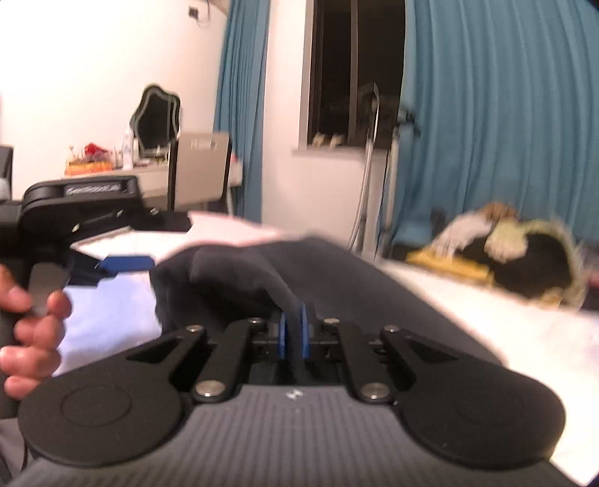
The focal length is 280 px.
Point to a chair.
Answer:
(198, 168)

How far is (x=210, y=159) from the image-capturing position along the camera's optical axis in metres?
1.281

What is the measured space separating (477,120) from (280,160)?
1.292 meters

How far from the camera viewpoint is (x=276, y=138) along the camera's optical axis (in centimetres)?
185.3

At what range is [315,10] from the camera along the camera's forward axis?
1520 mm

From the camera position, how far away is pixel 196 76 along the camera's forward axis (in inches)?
67.56

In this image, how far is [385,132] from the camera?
1.163 meters

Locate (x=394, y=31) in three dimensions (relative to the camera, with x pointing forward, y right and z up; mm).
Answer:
(1285, 631, 1309)

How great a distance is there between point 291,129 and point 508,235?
57.26 inches

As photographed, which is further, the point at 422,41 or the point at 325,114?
the point at 325,114

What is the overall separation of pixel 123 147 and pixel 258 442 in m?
1.552

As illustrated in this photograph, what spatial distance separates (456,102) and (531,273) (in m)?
0.918

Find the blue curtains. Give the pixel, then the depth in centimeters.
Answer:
(505, 112), 97.7 centimeters

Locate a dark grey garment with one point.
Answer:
[337, 277]

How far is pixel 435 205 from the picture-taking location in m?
1.330

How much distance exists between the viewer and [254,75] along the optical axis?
1724 mm

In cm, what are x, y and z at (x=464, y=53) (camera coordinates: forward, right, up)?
(98.7, 88.5, 97.6)

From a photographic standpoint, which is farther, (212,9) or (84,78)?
(212,9)

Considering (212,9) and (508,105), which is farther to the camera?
(212,9)

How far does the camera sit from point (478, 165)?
115.1cm
